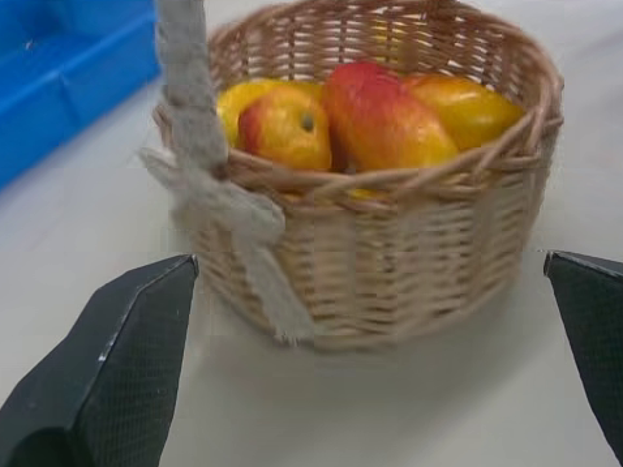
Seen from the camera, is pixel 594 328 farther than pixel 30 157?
No

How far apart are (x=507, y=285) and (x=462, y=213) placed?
3.90 inches

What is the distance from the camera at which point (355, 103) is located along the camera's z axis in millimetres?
256

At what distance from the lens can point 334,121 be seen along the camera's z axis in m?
0.26

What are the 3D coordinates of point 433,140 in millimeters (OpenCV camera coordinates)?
(56, -43, 235)

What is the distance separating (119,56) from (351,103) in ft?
0.85

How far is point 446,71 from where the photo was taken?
1.058 ft

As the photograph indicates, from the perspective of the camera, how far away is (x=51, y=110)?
1.287 ft

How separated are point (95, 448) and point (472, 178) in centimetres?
15.5

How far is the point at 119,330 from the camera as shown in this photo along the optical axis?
0.07 meters

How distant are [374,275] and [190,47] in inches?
4.24

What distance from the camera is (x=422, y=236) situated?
191 millimetres

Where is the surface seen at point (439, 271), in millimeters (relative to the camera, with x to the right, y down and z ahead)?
(51, 15, 206)

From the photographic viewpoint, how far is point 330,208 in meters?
0.18

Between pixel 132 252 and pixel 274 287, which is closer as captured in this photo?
pixel 274 287

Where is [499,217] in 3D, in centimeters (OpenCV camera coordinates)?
(7.3, -0.6, 19.9)

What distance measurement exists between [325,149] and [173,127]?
0.09 metres

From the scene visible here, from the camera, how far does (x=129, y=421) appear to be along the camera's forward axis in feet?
0.22

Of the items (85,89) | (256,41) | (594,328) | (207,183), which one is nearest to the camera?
(594,328)

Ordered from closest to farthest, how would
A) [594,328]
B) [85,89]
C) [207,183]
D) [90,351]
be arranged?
[90,351] < [594,328] < [207,183] < [85,89]

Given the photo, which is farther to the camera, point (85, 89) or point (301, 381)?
point (85, 89)

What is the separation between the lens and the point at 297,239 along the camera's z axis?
196 mm

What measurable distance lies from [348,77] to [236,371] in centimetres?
16.0
